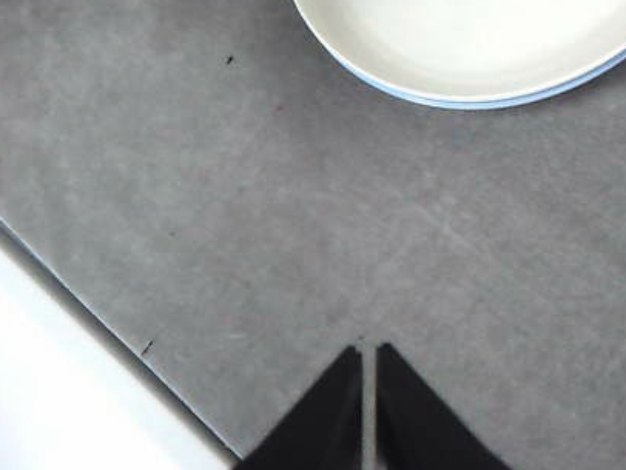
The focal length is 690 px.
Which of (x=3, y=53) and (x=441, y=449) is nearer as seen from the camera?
(x=441, y=449)

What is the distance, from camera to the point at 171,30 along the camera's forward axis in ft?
1.30

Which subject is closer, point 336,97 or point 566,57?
point 566,57

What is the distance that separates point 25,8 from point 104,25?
62 mm

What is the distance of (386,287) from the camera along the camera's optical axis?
1.072 ft

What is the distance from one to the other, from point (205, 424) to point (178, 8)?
22.8 centimetres

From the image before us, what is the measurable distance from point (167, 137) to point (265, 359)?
13.4 cm

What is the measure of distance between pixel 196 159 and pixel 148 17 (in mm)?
95

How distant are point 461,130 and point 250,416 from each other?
0.17m

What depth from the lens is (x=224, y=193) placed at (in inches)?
14.44

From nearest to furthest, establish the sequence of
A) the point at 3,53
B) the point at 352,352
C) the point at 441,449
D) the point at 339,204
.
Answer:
1. the point at 441,449
2. the point at 352,352
3. the point at 339,204
4. the point at 3,53

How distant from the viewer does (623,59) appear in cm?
30.2

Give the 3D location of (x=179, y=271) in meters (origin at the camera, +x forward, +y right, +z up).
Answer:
(0.368, -0.069, -0.019)

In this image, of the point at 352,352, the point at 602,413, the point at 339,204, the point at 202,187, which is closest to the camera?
the point at 352,352

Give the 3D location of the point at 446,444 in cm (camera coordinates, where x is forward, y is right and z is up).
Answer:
(8.6, 1.7, -2.6)

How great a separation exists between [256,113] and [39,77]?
0.15 m

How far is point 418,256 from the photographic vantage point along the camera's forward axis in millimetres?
323

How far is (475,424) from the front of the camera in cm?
30.1

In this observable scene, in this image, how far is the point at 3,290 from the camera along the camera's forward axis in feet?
1.33

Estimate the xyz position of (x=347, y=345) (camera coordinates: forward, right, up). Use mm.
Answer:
(329, 16, -52)

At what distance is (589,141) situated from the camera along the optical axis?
0.989 ft

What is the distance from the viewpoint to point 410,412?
9.5 centimetres

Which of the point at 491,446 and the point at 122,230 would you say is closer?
the point at 491,446
